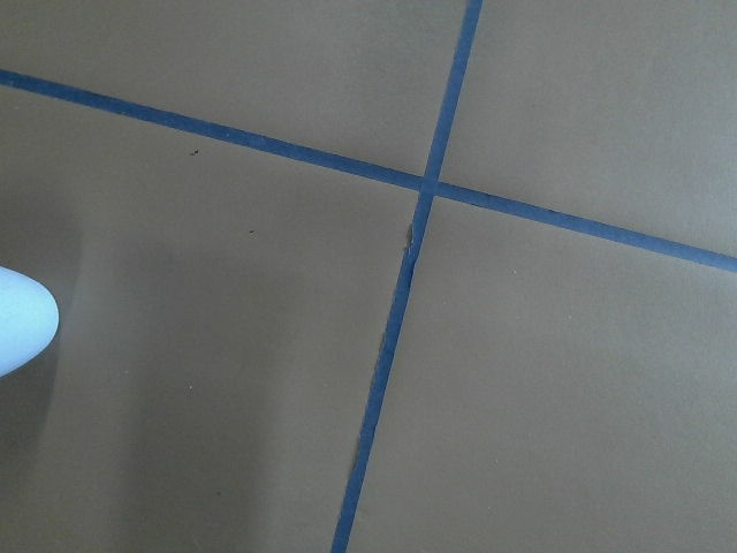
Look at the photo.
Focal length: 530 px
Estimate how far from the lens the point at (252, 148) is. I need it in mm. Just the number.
362
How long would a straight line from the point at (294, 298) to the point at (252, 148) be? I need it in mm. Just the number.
106
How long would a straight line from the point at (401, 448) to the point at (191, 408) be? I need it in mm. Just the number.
145
